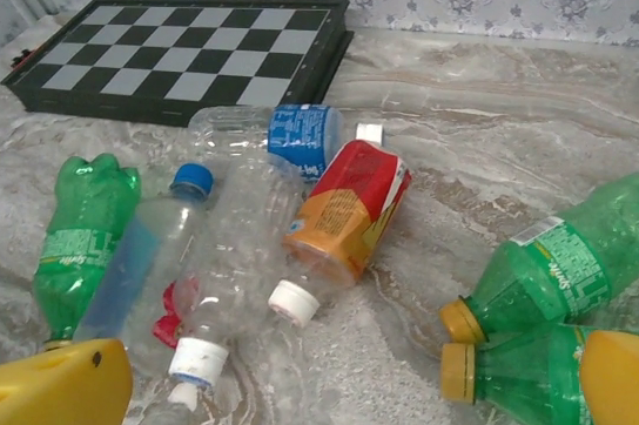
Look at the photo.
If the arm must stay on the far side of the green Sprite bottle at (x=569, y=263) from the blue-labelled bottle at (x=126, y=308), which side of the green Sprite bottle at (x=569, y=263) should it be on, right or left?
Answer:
right
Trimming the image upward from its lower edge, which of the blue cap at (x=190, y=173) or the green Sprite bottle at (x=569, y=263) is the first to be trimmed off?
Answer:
the green Sprite bottle
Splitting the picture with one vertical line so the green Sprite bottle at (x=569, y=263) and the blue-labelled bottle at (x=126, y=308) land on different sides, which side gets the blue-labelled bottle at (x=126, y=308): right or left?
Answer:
left
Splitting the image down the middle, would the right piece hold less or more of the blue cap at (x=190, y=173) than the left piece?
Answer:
less
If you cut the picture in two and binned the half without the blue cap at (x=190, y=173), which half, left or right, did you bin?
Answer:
right
